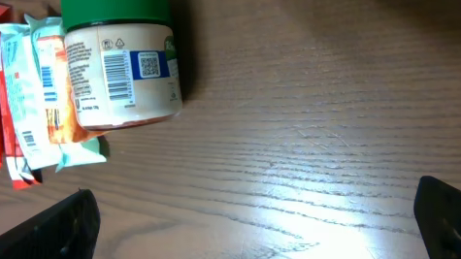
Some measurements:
Input: How far ahead of your fingertips is the jar, counting only the way the gripper faces? Reply in plain English.
Output: Only counting the approach direction, the jar is forward of the fingertip plane by 10.4cm.
Input: How far to the left or right of where the gripper is pointing is the jar? Reply in plain English.
Output: To line the gripper up with the jar, it needs to move 7.5cm to the left.
Input: How far vertically does the jar sit from the gripper's forward line, in the gripper's own frame? Reply in plain English.
Output: The gripper's vertical error to the jar, expressed in its own frame, is 2.4cm up.
